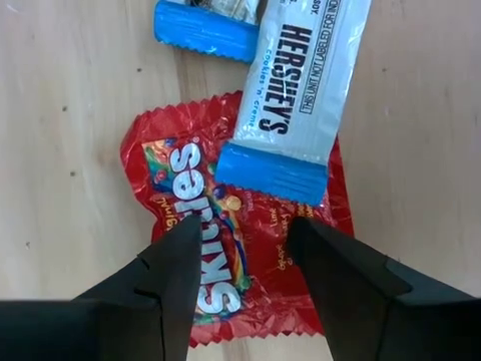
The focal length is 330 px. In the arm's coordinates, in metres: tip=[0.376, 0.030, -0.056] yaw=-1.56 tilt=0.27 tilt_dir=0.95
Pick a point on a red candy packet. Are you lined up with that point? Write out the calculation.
Red candy packet: pixel (254, 299)
Where the gripper would land: (260, 233)
Error right in the image ≈ -0.001 m
Error up in the image ≈ -0.022 m
Image right, in the arm's axes = (cos(yaw), sin(yaw)) = (cos(-1.56), sin(-1.56)) = (0.011, -1.000)
Image up, in the arm's axes = (-sin(yaw), cos(yaw)) = (1.000, 0.011)
Move = error right × image right + error up × image up = -0.001 × (0.011, -1.000) + (-0.022) × (1.000, 0.011) = (-0.022, 0.001) m
Goal = tip + move = (0.376, 0.030) + (-0.022, 0.001) = (0.354, 0.031) m
Distance to move = √((-0.022)² + 0.001²) = 0.022 m
Lined up (within 0.02 m)? 0.022 ≥ 0.02, so no
